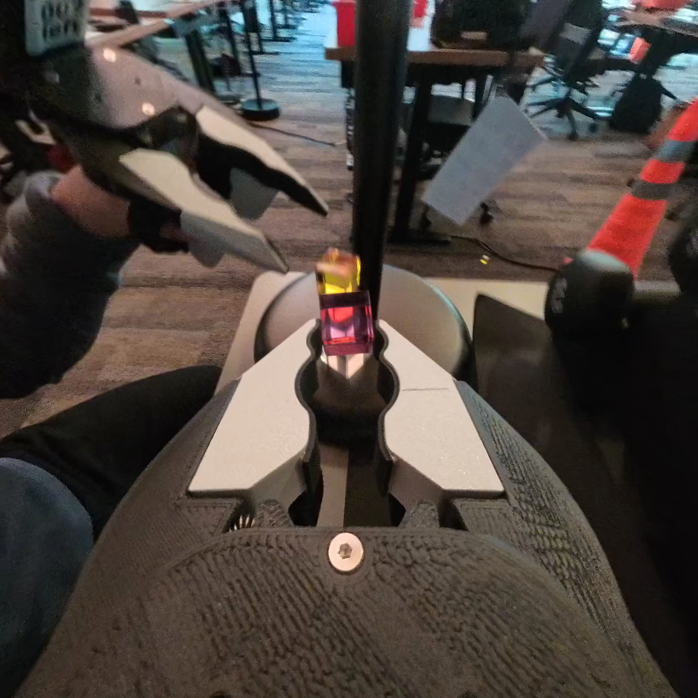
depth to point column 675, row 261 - 0.190 metres.
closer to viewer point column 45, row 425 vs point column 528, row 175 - Point column 45, row 425.
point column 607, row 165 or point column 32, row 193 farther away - Point column 607, row 165.
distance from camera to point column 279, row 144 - 2.424 metres.
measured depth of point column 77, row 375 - 1.105 metres.
